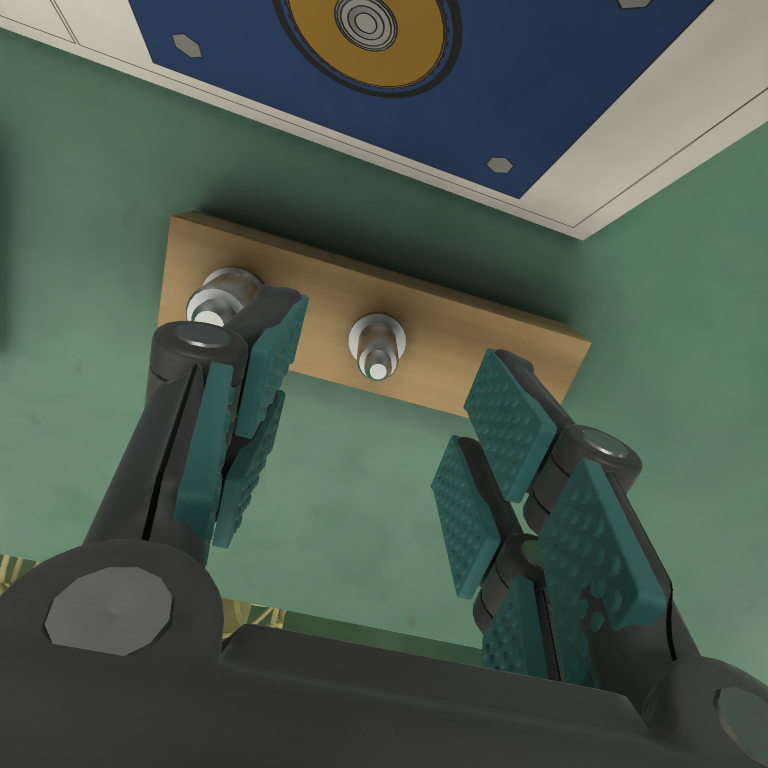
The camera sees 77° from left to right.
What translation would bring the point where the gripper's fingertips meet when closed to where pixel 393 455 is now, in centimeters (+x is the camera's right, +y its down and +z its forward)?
(0.7, 2.7, 13.0)

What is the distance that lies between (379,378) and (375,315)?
3.6 cm

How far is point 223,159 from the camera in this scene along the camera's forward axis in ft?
0.653

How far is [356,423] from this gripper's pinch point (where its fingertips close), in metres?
0.123

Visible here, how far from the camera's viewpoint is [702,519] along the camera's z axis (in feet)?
0.924

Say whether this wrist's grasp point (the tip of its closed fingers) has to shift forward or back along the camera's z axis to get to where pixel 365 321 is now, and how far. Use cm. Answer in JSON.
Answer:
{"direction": "forward", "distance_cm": 6.9}

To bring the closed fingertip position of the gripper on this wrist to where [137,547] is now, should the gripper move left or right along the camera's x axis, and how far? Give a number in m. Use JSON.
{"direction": "left", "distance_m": 0.019}

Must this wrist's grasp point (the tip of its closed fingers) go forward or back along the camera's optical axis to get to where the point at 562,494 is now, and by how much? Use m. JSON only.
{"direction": "back", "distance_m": 0.038}

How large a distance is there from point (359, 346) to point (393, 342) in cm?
1.3

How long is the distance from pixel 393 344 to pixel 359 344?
0.014 meters

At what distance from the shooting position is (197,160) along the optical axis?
0.199 meters

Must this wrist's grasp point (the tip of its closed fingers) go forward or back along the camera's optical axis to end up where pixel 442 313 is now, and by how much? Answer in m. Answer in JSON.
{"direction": "forward", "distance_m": 0.072}

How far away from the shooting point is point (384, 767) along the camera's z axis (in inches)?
1.16

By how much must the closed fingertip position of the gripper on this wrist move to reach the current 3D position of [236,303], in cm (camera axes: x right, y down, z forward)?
(-5.0, -4.0, 4.0)

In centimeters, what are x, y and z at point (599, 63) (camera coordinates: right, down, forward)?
(5.6, -8.3, 12.4)

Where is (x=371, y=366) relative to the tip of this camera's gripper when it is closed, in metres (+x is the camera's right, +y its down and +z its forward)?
(-0.002, -0.017, 0.042)

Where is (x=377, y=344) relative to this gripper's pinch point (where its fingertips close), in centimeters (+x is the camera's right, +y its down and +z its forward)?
(0.0, -2.6, 4.8)

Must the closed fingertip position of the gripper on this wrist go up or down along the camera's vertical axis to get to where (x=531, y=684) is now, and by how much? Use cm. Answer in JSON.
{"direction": "down", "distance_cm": 1.7}

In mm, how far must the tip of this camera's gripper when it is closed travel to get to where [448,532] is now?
36

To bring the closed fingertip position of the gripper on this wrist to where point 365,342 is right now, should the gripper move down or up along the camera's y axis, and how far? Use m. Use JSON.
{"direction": "up", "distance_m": 0.027}
